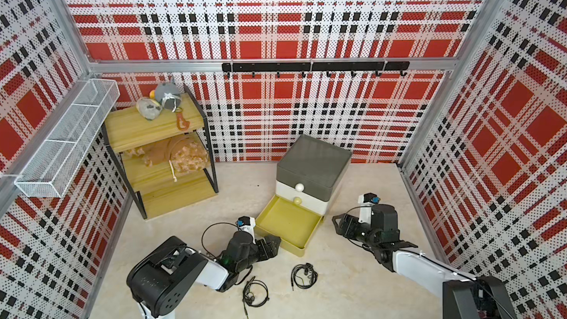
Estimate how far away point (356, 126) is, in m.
1.15
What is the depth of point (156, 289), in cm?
49.1
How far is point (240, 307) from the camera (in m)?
0.86
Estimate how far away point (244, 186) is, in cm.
116.4
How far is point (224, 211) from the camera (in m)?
1.08
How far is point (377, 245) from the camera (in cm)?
70.6
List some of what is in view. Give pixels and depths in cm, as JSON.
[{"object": "brown plush toy", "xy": [185, 153], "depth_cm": 89.9}, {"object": "orange carabiner clip", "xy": [186, 125], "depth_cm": 86.8}, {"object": "wooden three-tier shelf", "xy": [164, 166], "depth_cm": 96.8}]
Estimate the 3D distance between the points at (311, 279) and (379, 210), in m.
0.33
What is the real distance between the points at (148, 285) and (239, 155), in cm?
85.6
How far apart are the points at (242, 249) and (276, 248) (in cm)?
16.1
